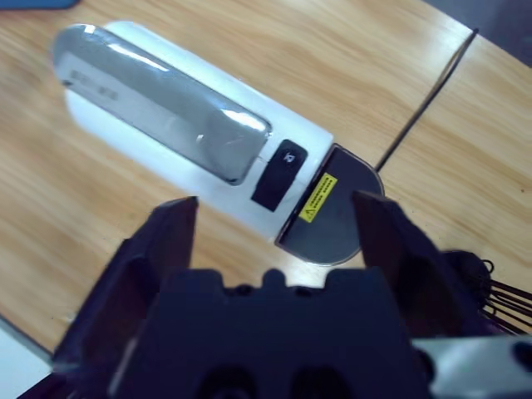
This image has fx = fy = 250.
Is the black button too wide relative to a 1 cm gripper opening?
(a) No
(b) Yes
b
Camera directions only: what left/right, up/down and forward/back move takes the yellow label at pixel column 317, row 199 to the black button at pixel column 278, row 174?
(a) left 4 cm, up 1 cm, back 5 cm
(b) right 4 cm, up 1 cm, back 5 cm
a
